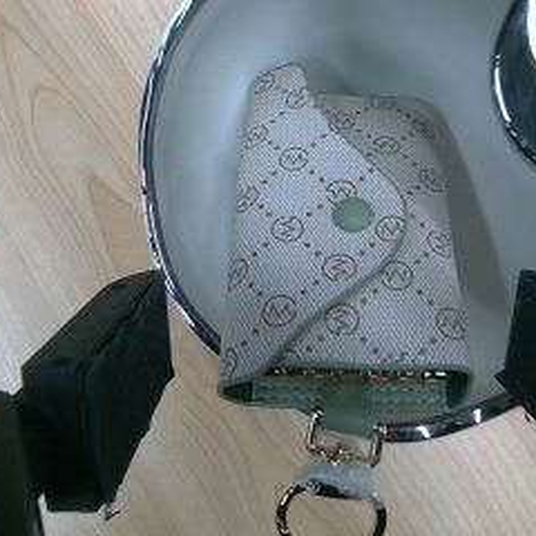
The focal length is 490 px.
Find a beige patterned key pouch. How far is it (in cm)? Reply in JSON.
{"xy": [347, 336], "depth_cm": 11.7}
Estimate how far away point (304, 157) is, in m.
0.14
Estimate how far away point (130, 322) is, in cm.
8.0
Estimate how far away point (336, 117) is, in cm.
15.7
